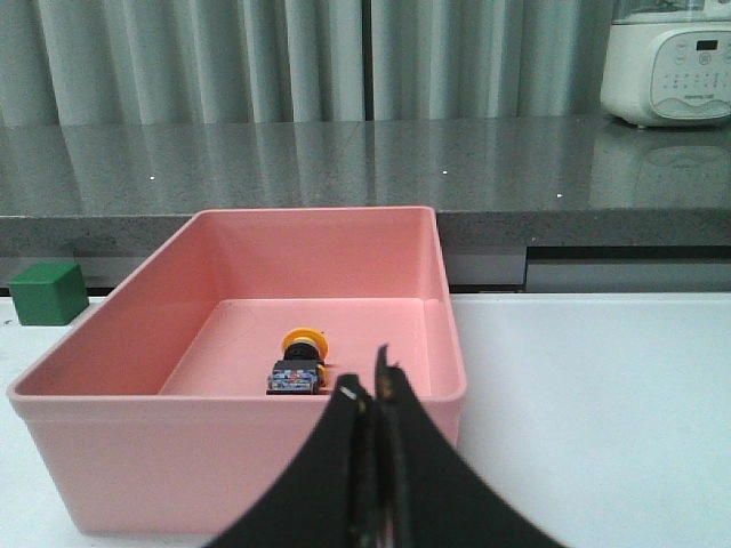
Depth to the pink bin seen at (241, 457), please.
[A] 0.143 metres [B] 0.296 metres

B

please estimate depth for the white appliance seen at (674, 56)
[A] 0.851 metres [B] 0.433 metres

A

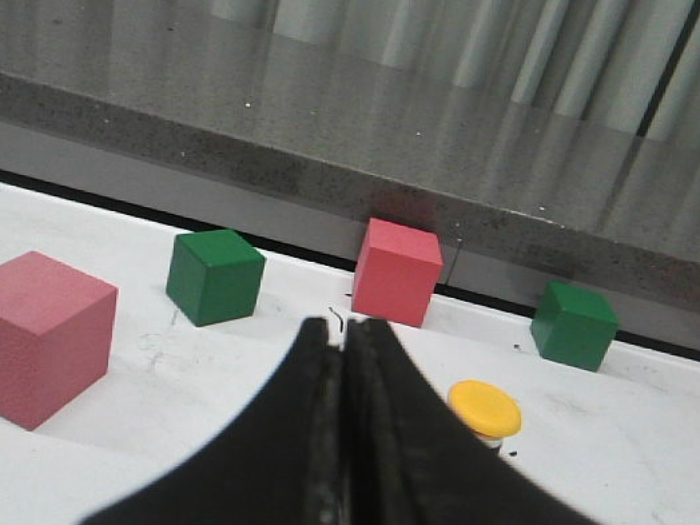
Depth to the pink cube seen at (26, 338), please.
[A] 0.321 metres [B] 0.948 metres [C] 1.629 metres [D] 0.551 metres

A

please estimate depth for the surface at (142, 513)
[A] 0.028 metres [B] 0.013 metres [C] 0.061 metres [D] 0.006 metres

C

